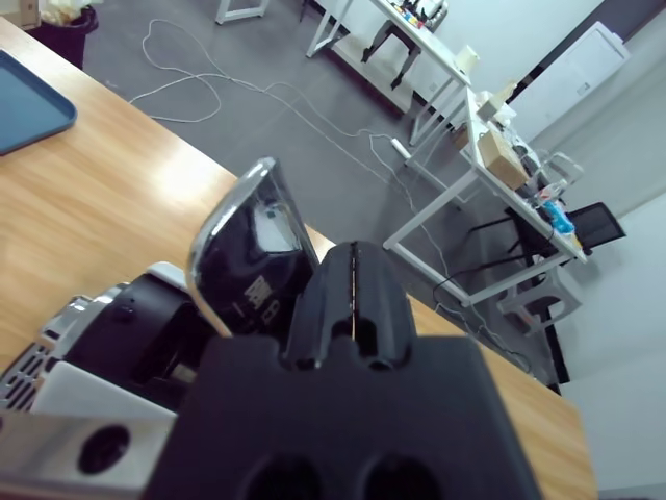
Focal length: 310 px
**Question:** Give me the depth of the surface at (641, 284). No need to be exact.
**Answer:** 2.2 m or so.

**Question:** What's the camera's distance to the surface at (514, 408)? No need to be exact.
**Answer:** The surface at (514, 408) sits about 0.6 m away.

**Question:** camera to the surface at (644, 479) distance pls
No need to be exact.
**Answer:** Its depth is about 1.6 m.

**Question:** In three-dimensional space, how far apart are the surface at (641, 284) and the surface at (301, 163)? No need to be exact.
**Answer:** About 2.6 m apart.

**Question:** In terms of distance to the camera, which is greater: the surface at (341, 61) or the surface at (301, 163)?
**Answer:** That's the surface at (341, 61).

